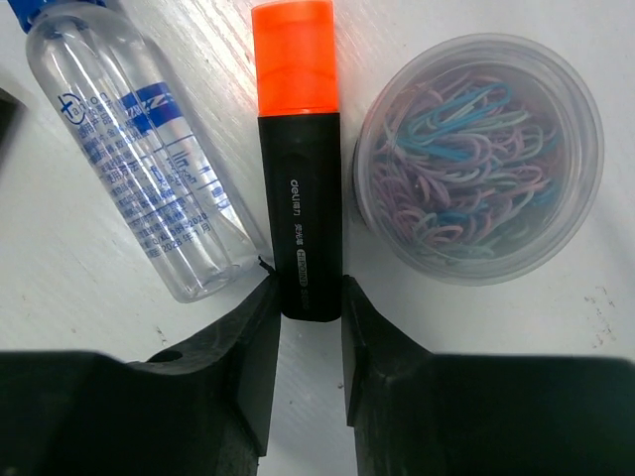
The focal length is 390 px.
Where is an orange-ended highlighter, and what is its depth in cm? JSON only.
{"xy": [294, 32], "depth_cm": 11.2}
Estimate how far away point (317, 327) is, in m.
0.156
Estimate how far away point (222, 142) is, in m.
0.134
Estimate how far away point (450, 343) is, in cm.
16.0
